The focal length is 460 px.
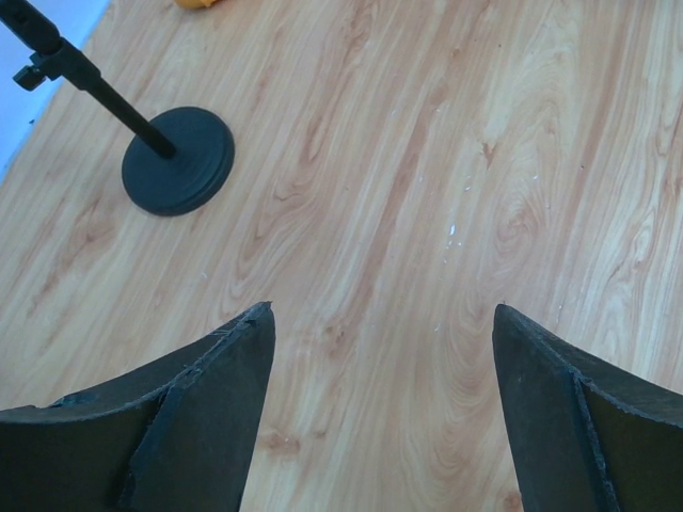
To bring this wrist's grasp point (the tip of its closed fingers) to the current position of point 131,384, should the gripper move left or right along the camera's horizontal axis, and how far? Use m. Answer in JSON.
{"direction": "left", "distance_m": 0.051}

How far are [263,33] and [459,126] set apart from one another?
246 millimetres

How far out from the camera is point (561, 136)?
1.180 feet

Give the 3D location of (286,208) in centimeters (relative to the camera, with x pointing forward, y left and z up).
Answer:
(41.6, 4.8, 4.2)

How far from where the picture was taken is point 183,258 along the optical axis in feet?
1.417

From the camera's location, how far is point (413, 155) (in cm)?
39.6

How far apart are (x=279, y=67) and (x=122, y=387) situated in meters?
0.446

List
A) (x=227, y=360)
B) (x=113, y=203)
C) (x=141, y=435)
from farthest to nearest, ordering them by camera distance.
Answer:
(x=113, y=203)
(x=227, y=360)
(x=141, y=435)

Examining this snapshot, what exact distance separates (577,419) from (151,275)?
416mm

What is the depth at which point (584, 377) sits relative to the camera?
3.32 inches

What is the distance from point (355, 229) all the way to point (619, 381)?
0.312m

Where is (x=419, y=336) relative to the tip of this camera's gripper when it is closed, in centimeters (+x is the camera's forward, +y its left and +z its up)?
(19.4, -4.6, -4.2)

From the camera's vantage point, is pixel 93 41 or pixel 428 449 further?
pixel 93 41

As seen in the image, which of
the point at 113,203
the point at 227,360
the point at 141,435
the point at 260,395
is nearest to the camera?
the point at 141,435

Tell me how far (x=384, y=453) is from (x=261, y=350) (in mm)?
226

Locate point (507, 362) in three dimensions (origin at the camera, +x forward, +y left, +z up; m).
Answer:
(0.125, -0.047, -0.030)

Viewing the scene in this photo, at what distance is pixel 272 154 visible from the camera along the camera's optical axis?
1.445 feet

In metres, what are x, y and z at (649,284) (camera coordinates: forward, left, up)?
(0.304, -0.217, -0.020)

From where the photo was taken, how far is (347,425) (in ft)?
1.108

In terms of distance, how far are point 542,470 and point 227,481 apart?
0.234 ft

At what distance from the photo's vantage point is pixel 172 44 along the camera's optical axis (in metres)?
0.535

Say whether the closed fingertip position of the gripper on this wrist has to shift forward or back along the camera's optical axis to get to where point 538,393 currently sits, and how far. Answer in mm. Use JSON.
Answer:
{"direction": "back", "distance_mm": 48}

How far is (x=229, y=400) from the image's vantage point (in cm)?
10.8

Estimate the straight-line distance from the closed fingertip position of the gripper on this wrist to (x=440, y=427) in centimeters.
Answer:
20.5

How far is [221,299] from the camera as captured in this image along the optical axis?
40.6 centimetres

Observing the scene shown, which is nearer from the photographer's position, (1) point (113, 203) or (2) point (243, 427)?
(2) point (243, 427)

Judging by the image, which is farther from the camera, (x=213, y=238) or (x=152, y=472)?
(x=213, y=238)
